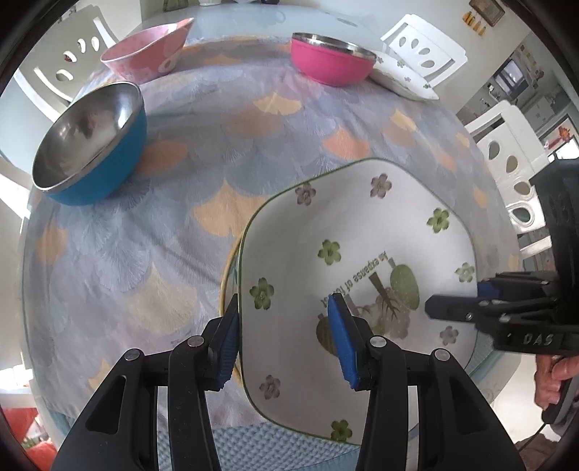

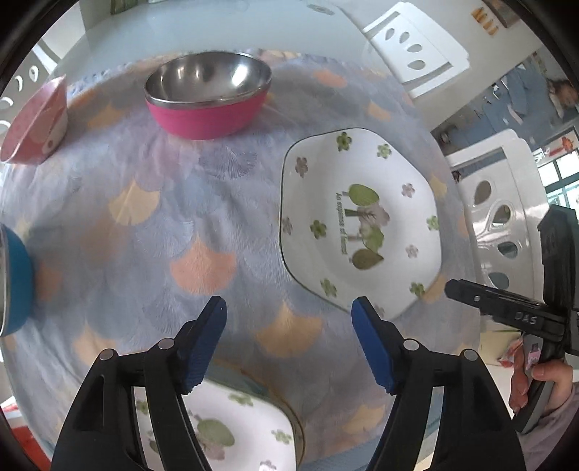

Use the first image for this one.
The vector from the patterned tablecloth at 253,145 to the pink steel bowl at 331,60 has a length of 149 mm.
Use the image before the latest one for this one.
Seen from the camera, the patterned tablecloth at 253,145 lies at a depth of 194 mm.
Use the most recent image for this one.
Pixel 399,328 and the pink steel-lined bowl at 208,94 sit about 323 mm from each other.
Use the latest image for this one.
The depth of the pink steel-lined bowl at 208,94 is 180 mm.
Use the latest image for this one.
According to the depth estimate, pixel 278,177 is 210 mm from the camera.
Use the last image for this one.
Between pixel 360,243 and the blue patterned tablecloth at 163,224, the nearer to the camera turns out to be the blue patterned tablecloth at 163,224.
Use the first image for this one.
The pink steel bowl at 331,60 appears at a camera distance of 193 mm.
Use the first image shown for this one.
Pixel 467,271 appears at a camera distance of 137 mm.
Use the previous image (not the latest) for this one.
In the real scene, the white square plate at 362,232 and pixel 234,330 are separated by 109 mm, point to point.
